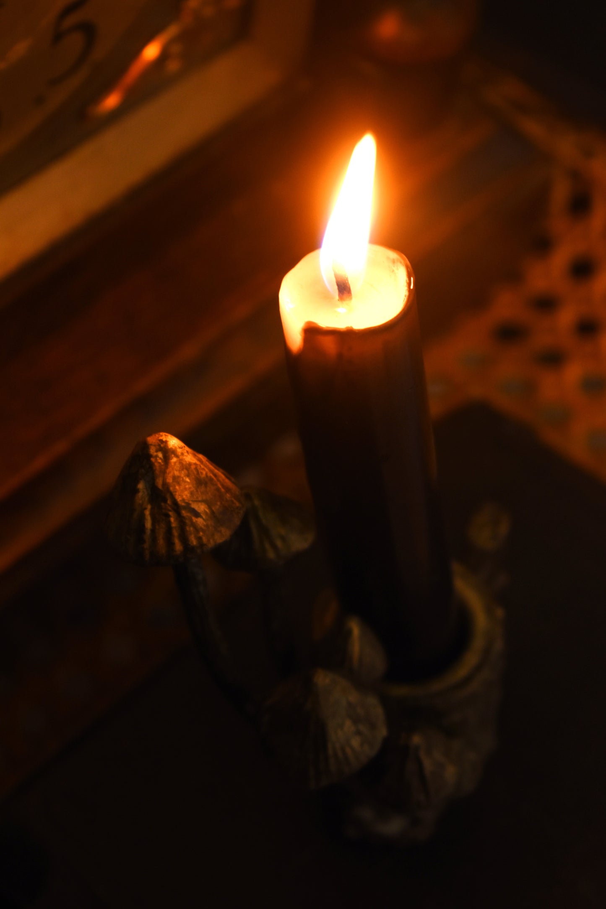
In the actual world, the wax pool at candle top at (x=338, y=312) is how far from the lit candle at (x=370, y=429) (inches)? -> Best guess: 0.8 in.
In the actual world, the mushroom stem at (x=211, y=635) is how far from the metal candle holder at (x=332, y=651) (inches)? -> Best guess: 0.9 in.
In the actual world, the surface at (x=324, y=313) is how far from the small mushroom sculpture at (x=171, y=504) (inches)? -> Best guess: 1.6 in.
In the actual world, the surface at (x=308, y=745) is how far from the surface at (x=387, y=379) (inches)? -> Best guess: 2.5 in.
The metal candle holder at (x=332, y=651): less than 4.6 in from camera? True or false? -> false
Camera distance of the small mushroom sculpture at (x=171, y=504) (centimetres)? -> Its depth is about 23.2 cm.
